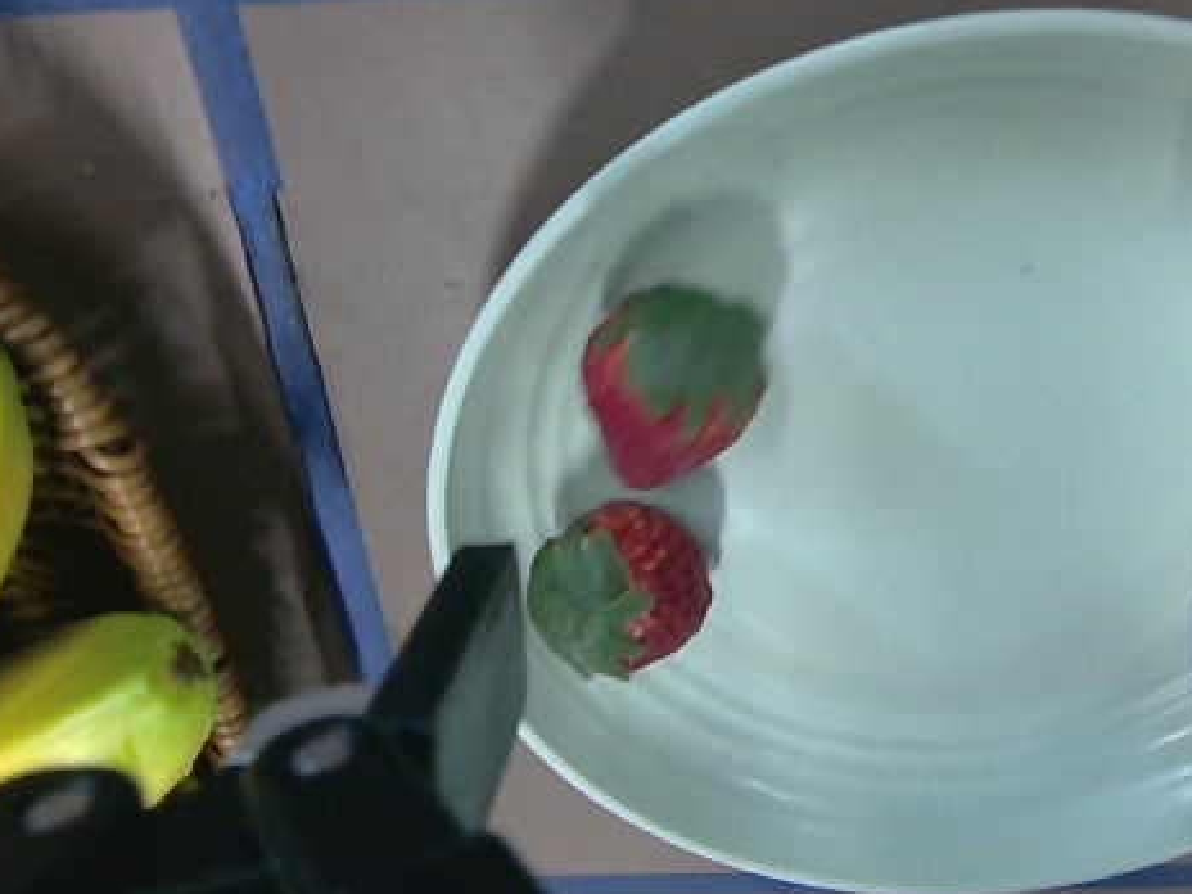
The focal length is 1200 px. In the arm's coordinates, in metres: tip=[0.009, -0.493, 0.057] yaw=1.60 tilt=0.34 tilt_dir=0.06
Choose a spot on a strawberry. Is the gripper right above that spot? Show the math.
Strawberry: at (617, 592)
Spot straight below the gripper: (840, 324)
Gap right in the image ≈ -0.040 m
Gap up in the image ≈ -0.041 m
Image right, in the arm's axes = (cos(yaw), sin(yaw)) = (cos(1.60), sin(1.60)) = (-0.029, 1.000)
Image up, in the arm's axes = (-sin(yaw), cos(yaw)) = (-1.000, -0.029)
Move = gap right · image right + gap up · image up = -0.040 · (-0.029, 1.000) + (-0.041) · (-1.000, -0.029) = (0.042, -0.039) m
Target = tip + move = (0.009, -0.493) + (0.042, -0.039) = (0.051, -0.532) m
Length of the move = √(0.042² + (-0.039)²) = 0.057 m
Lined up (within 0.02 m)? 0.057 ≥ 0.02, so no
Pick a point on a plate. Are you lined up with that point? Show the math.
Plate: at (1121, 289)
Spot straight below the gripper: (840, 324)
Gap right in the image ≈ 0.048 m
Gap up in the image ≈ 0.006 m
Image right, in the arm's axes = (cos(yaw), sin(yaw)) = (cos(1.60), sin(1.60)) = (-0.029, 1.000)
Image up, in the arm's axes = (-sin(yaw), cos(yaw)) = (-1.000, -0.029)
Move = gap right · image right + gap up · image up = 0.048 · (-0.029, 1.000) + 0.006 · (-1.000, -0.029) = (-0.007, 0.048) m
Target = tip + move = (0.009, -0.493) + (-0.007, 0.048) = (0.002, -0.445) m
Length of the move = √((-0.007)² + 0.048²) = 0.049 m
Lined up (within 0.02 m)? 0.049 ≥ 0.02, so no
